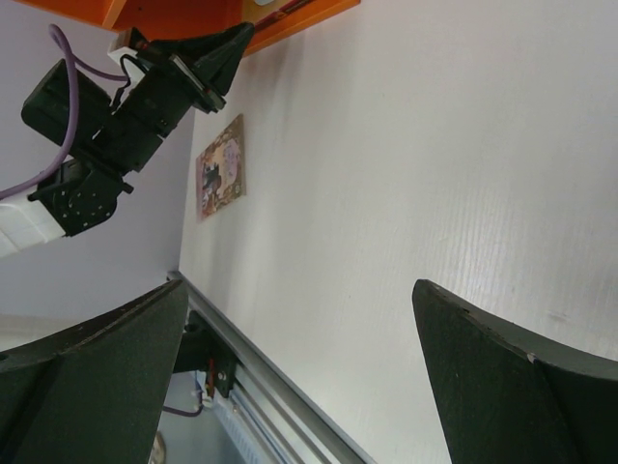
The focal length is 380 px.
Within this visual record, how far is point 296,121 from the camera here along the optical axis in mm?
446

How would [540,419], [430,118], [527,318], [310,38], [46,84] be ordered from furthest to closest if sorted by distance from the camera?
[310,38] → [46,84] → [430,118] → [527,318] → [540,419]

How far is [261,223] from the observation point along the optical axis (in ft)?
1.670

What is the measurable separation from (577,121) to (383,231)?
0.157 metres

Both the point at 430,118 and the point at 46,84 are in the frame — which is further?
the point at 46,84

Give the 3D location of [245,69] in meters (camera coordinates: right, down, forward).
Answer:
(-0.096, -0.252, 0.572)

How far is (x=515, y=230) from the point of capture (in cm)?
23.3

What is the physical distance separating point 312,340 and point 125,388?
1.045 feet

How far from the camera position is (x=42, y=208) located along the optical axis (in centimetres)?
37.7

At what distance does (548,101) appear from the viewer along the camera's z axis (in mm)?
220

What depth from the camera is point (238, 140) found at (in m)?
0.581

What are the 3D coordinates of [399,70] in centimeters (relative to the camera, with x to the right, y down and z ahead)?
(7.6, -13.9, 31.8)

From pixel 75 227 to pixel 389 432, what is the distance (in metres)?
0.369

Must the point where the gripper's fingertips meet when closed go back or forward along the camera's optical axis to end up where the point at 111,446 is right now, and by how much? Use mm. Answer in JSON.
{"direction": "back", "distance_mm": 58}

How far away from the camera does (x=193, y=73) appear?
39.0 cm

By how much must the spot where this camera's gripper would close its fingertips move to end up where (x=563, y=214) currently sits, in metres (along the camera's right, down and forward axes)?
(0.148, -0.032, 0.063)

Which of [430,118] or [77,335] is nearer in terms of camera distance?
[77,335]

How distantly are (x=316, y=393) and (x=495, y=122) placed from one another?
305 millimetres

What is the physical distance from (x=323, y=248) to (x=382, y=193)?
0.096 meters

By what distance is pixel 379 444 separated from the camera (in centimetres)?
31.9

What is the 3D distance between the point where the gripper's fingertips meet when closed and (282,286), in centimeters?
31.3

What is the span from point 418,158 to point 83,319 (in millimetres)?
809

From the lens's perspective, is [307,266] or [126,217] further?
[126,217]

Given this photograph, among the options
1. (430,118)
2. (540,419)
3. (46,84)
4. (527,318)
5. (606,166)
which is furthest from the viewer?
(46,84)

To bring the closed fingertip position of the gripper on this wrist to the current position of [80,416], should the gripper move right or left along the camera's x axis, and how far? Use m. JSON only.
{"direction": "left", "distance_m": 0.044}

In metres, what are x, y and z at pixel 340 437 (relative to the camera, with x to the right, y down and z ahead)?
(0.030, 0.194, 0.360)

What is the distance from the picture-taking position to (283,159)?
18.42 inches
